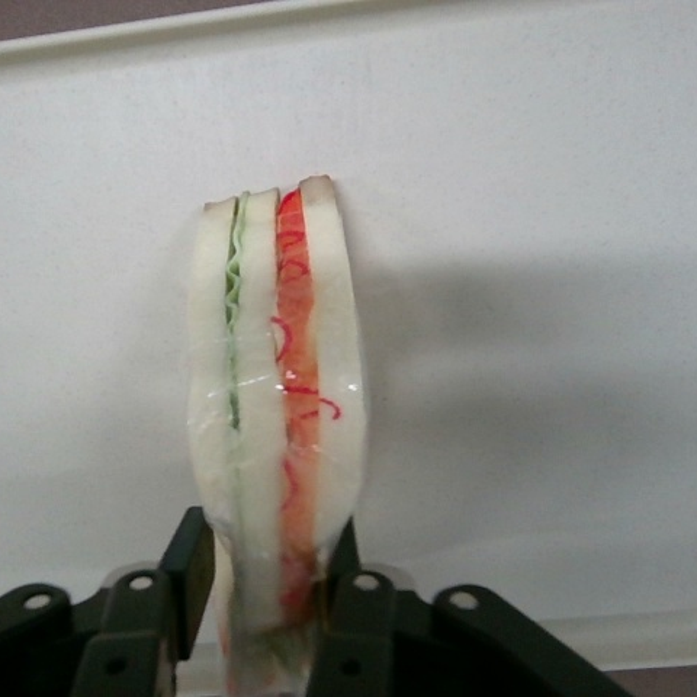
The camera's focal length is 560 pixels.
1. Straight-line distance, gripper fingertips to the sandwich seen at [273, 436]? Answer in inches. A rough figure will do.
2
